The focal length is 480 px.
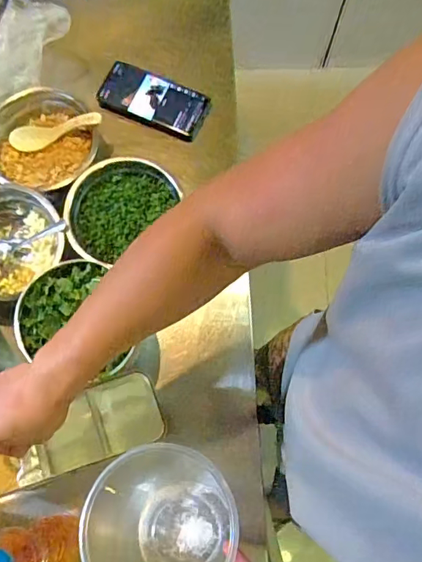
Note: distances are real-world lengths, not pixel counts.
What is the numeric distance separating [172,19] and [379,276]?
0.700 m

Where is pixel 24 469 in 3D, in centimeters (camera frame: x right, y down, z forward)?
(-22.7, 22.9, 54.5)

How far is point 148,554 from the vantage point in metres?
0.515

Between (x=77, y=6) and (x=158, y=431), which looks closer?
(x=158, y=431)

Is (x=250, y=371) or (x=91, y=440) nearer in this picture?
(x=91, y=440)

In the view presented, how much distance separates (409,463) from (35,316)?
462mm

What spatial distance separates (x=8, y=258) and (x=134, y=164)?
22.7cm

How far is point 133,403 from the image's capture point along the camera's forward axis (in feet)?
1.972

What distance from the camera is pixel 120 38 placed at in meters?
0.857

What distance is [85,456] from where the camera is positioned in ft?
1.882

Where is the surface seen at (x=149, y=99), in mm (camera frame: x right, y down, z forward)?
(-96, -268, 774)

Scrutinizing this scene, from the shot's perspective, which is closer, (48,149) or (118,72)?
(48,149)

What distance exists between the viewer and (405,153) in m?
0.262

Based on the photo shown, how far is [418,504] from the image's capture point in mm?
284

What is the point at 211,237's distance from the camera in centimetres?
41.2

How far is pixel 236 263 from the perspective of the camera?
432 millimetres

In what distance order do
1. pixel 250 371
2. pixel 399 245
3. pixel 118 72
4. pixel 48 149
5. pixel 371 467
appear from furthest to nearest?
pixel 118 72 > pixel 48 149 > pixel 250 371 > pixel 371 467 > pixel 399 245

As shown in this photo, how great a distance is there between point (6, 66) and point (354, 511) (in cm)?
71.2

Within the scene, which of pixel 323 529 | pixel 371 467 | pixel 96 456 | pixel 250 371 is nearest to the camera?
pixel 371 467

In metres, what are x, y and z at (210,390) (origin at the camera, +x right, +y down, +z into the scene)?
(-0.001, 0.150, 0.640)

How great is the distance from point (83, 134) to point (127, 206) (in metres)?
0.138

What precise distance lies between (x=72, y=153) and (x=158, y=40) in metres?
0.268

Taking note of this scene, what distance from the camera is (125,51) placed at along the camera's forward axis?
0.872 m
